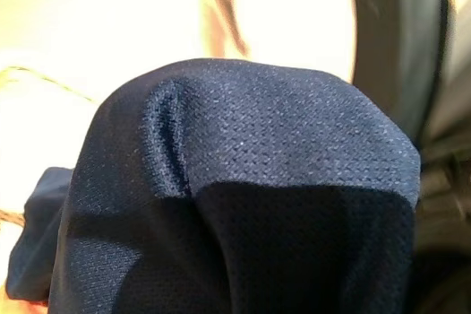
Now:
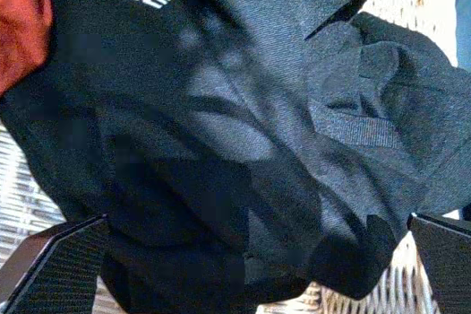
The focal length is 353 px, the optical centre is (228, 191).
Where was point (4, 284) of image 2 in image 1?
on the gripper
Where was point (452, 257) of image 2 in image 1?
on the gripper
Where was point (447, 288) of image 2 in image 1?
on the gripper
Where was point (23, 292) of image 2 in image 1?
on the gripper
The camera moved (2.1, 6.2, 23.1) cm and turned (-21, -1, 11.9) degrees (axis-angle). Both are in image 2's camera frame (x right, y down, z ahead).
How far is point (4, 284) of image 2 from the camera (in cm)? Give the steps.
In image 1: it moves with the camera, so can't triangulate
Depth by eye ≈ 6.6 cm
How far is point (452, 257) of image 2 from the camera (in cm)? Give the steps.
In image 1: it moves with the camera, so can't triangulate
Depth by eye ≈ 8.8 cm
